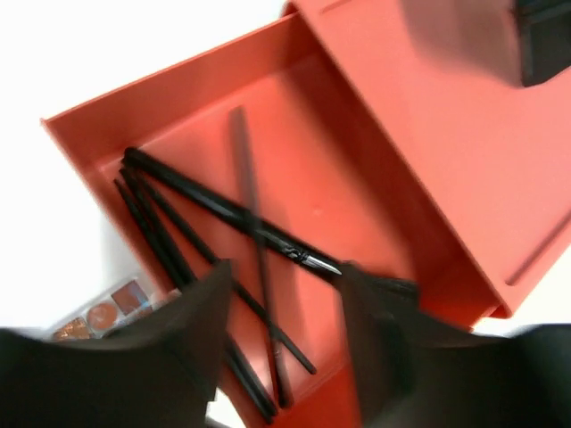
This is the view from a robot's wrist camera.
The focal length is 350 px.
I want to know how far the makeup brushes @ (192,189) is from the camera. Answer in millimetres. Number only.
199
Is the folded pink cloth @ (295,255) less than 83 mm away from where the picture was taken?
Not visible.
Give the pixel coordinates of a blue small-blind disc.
Blue small-blind disc not visible.
